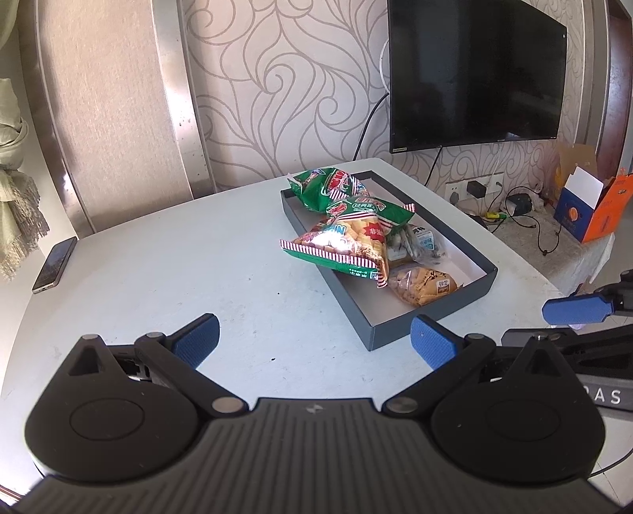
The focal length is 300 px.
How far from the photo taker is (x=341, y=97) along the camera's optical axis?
67.7 centimetres

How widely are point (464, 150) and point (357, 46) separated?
1.751ft

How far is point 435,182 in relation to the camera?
0.935 metres

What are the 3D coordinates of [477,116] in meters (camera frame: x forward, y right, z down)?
(0.737, 0.492, -0.401)

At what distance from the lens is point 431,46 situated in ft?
1.870

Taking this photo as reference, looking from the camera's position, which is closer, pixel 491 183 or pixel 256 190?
pixel 256 190

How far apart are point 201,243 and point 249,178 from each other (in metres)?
0.322

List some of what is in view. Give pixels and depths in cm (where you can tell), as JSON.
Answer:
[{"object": "small orange snack pack", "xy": [423, 284], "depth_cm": 28.5}, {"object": "clear pack", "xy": [419, 242]}, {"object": "orange box", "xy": [589, 209]}, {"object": "white table", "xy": [198, 276], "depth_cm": 38.7}, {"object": "phone", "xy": [55, 258]}, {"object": "TV", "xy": [474, 75], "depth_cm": 65.0}]

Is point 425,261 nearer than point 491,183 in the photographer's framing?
Yes

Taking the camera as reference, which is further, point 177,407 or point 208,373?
point 208,373

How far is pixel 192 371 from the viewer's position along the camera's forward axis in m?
0.073

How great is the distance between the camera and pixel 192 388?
0.065 m

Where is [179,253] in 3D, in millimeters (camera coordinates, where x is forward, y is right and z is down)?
(434, -217, 9)

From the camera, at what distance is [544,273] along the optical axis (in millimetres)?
809

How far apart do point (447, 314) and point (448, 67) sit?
0.668 metres

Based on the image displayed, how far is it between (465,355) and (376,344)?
7.77 inches

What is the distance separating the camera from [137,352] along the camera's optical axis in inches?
3.17

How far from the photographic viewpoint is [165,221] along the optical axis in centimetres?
52.6
